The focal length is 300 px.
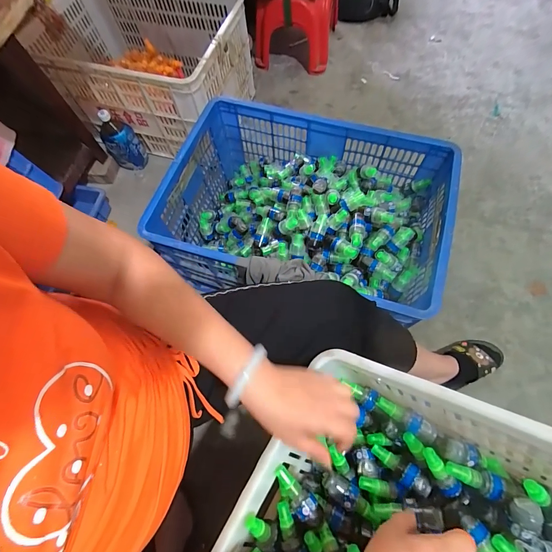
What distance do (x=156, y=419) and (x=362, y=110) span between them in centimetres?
126.2

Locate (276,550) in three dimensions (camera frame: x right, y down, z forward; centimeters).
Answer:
(0.1, 33.3, 36.6)

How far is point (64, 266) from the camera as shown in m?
0.28

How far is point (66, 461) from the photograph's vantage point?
202mm

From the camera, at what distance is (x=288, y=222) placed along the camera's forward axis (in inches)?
26.24

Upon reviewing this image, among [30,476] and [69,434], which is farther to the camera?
[69,434]

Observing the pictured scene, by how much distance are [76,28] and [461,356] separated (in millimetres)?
1638

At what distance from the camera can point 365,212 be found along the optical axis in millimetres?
650

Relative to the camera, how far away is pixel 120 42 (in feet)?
3.79

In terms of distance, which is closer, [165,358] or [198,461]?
[165,358]

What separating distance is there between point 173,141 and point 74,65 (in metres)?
0.31

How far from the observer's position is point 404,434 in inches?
15.87

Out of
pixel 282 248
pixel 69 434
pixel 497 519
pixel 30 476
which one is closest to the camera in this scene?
pixel 30 476

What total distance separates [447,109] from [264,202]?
33.63 inches

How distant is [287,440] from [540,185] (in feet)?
3.93

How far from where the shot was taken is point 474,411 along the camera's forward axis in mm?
307

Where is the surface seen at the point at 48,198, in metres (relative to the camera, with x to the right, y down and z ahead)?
(-0.193, -0.066, 0.256)

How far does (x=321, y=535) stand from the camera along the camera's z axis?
36.7 cm

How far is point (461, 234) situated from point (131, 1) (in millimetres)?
1298

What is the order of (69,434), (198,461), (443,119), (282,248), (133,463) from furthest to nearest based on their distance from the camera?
(443,119) → (198,461) → (282,248) → (133,463) → (69,434)

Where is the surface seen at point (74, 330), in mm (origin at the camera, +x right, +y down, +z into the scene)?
(-152, 41, 229)

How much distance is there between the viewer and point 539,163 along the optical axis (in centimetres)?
100.8
